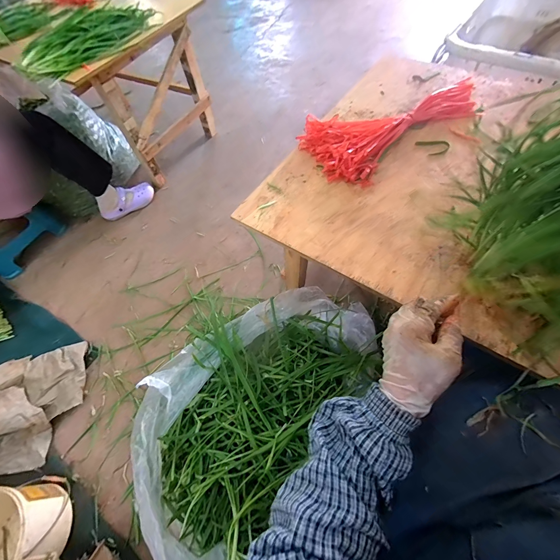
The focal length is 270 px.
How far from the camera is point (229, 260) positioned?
1.017 m

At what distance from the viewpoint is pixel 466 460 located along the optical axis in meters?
0.328

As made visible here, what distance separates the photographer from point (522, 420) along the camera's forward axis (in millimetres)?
332

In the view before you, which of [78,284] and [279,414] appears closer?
[279,414]

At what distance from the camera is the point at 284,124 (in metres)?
1.412

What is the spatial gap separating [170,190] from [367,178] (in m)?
1.052

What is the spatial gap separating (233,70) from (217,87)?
0.590ft

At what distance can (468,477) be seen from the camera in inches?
12.49

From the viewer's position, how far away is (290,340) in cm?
61.2

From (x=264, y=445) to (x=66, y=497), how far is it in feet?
1.927

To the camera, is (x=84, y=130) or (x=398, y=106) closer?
(x=398, y=106)

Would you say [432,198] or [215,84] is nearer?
[432,198]

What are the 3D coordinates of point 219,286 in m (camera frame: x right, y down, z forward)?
(-0.212, 0.025, 0.953)

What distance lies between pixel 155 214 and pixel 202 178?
28.7 centimetres

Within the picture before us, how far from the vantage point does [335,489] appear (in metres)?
0.245

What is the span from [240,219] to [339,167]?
0.635ft

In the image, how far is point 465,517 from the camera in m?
0.290

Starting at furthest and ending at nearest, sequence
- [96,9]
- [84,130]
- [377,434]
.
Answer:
1. [84,130]
2. [96,9]
3. [377,434]

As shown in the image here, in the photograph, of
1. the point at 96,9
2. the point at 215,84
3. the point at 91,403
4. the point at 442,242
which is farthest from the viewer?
the point at 215,84

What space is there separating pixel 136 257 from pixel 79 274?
0.708 ft

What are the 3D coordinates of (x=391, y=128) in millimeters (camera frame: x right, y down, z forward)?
(202, -273, 487)

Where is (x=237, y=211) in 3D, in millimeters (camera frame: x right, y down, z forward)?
(-71, -115, 457)

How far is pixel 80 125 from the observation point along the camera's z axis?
102.2 centimetres
